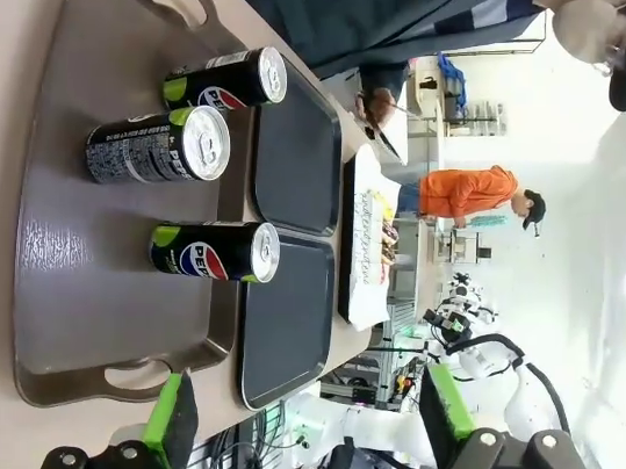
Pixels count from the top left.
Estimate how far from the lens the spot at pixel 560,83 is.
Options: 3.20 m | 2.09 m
3.20 m
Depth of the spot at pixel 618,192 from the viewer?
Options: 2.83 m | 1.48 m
2.83 m
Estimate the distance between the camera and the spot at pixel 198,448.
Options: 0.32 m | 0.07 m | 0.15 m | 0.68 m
0.68 m
